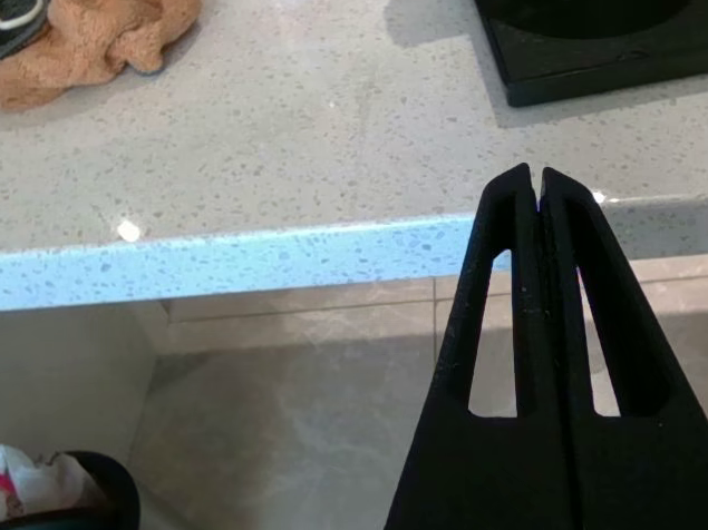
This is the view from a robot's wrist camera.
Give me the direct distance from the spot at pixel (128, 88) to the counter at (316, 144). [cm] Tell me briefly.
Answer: Roughly 13 centimetres in a straight line.
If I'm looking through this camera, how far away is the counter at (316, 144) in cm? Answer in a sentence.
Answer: The depth is 35 centimetres.
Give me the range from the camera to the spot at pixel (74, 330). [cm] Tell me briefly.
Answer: 115 centimetres.
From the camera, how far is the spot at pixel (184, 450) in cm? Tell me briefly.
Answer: 128 centimetres, roughly.
